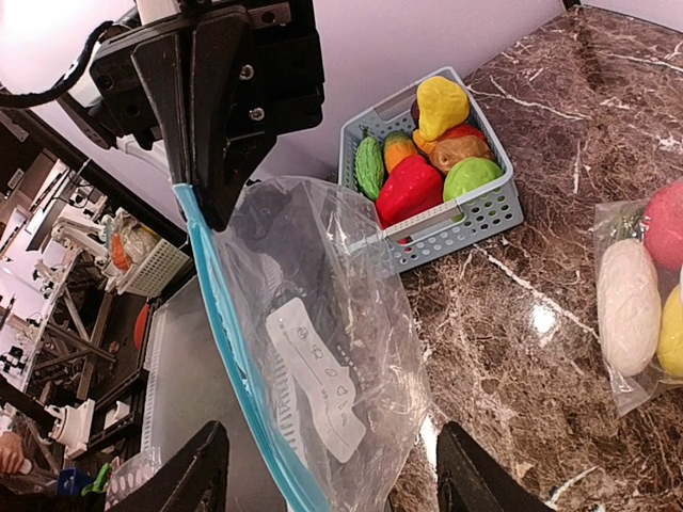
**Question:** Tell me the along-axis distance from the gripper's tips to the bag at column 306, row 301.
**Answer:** 2.8 in.

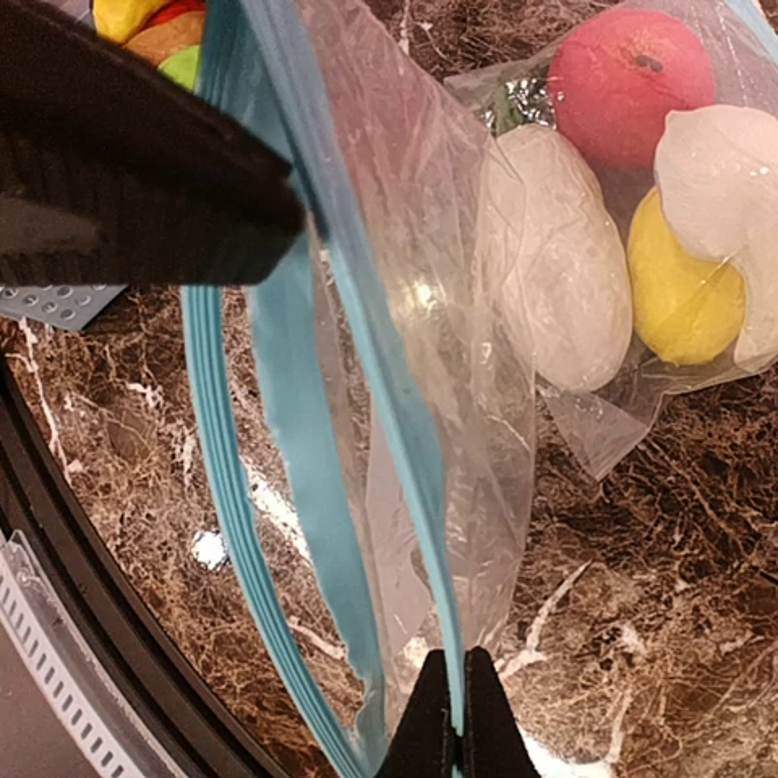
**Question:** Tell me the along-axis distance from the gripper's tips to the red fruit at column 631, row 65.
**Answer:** 6.6 in.

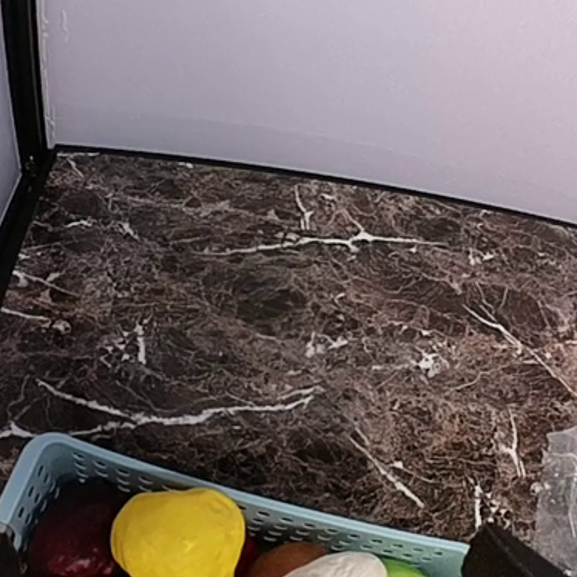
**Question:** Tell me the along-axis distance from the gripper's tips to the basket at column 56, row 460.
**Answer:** 6.8 in.

